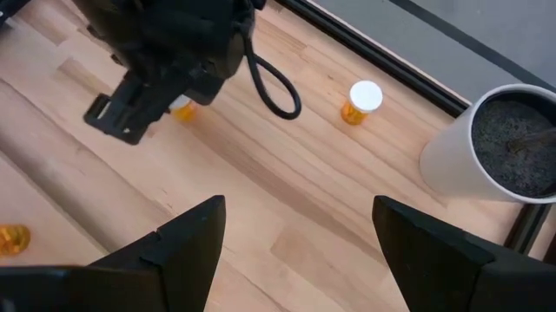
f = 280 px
Only counting the approach direction, the white plant pot at (497, 143) is forward of the fingertip plane by 206 millimeters.
Relative to my fingers, the white plant pot at (497, 143) is on my right.
